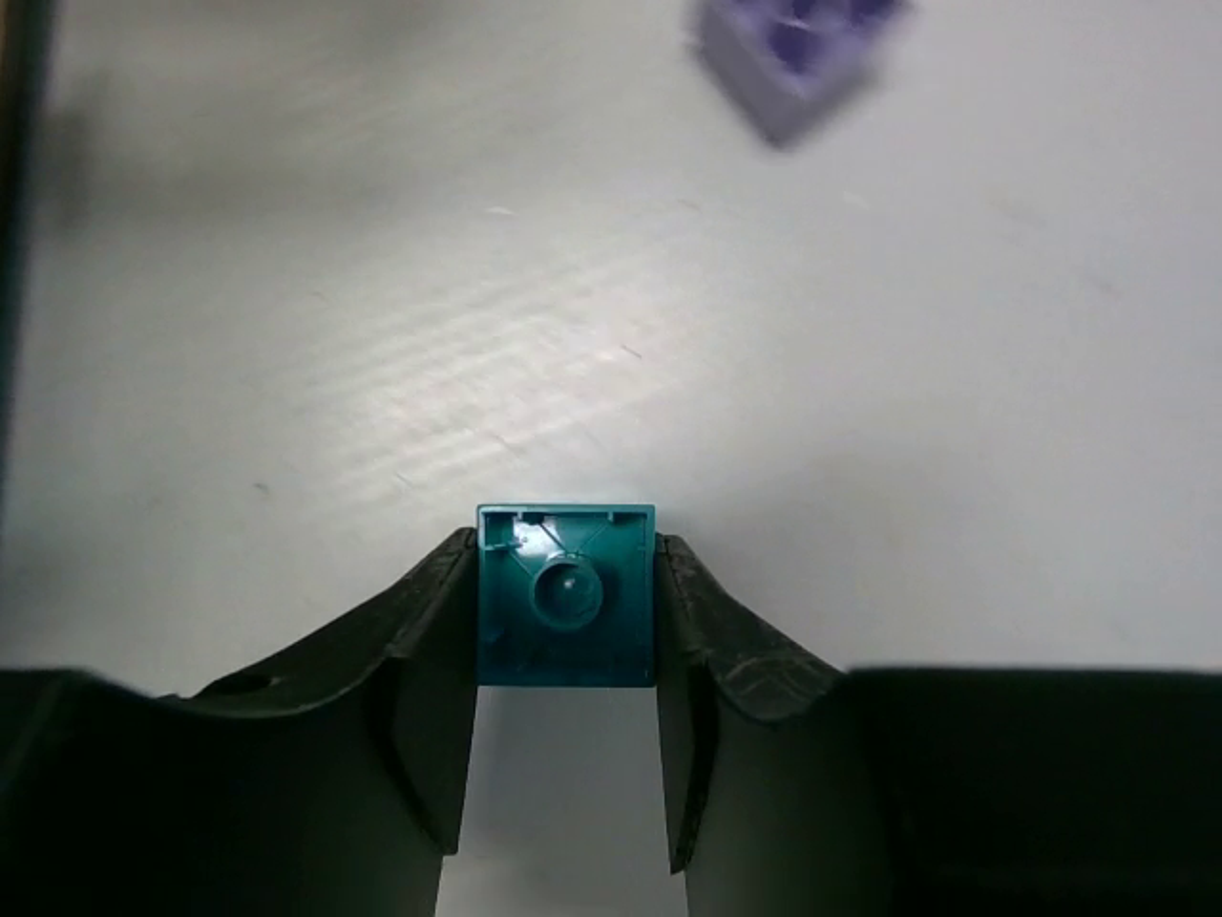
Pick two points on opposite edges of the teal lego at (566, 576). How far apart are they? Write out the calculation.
Physical size ≈ 3.2 cm
Opposite edges: (566, 505), (566, 684)
Size in pixels = 684 - 505 = 179 px
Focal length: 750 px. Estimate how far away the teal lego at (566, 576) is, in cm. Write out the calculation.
Depth = focal length × physical size / size in pixels = 750 × 3.2 / 179 = 13.4 cm
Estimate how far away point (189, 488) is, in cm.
17.0
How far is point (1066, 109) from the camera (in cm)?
17.3
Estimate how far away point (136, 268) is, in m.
0.171
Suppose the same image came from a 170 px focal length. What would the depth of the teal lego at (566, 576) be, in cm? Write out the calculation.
Depth = focal length × physical size / size in pixels = 170 × 3.2 / 179 = 3.0 cm
